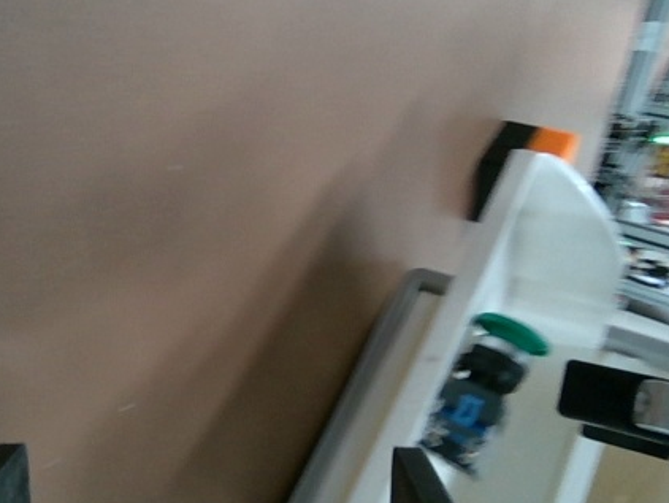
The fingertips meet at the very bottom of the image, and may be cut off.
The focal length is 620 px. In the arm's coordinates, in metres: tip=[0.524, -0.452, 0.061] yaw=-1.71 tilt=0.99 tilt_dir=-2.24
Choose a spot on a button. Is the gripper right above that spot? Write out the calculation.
Button: pixel (512, 334)
Going straight down, the gripper lands at: (46, 375)
Gap right in the image: about 0.193 m
Gap up in the image: about -0.060 m (measured in the arm's xy plane; from this camera angle, the point appears above the landing spot)
Image right, in the arm's axes = (cos(yaw), sin(yaw)) = (cos(-1.71), sin(-1.71)) = (-0.139, -0.990)
Image up, in the arm's axes = (-sin(yaw), cos(yaw)) = (0.990, -0.139)
Move = gap right * image right + gap up * image up = 0.193 * (-0.139, -0.990) + (-0.060) * (0.990, -0.139) = (-0.086, -0.183) m
New position = tip + move = (0.524, -0.452) + (-0.086, -0.183) = (0.438, -0.635) m
Length of the move = sqrt((-0.086)^2 + (-0.183)^2) = 0.202 m
Lined up (within 0.02 m)? 0.202 >= 0.02, so no
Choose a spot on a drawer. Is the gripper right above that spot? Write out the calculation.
Drawer: pixel (561, 226)
Going straight down, the gripper lands at: (46, 375)
Gap right in the image: about 0.259 m
Gap up in the image: about -0.026 m (measured in the arm's xy plane; from this camera angle, the point appears above the landing spot)
Image right, in the arm's axes = (cos(yaw), sin(yaw)) = (cos(-1.71), sin(-1.71)) = (-0.139, -0.990)
Image up, in the arm's axes = (-sin(yaw), cos(yaw)) = (0.990, -0.139)
Move = gap right * image right + gap up * image up = 0.259 * (-0.139, -0.990) + (-0.026) * (0.990, -0.139) = (-0.062, -0.253) m
New position = tip + move = (0.524, -0.452) + (-0.062, -0.253) = (0.462, -0.705) m
Length of the move = sqrt((-0.062)^2 + (-0.253)^2) = 0.260 m
Lined up (within 0.02 m)? 0.260 >= 0.02, so no
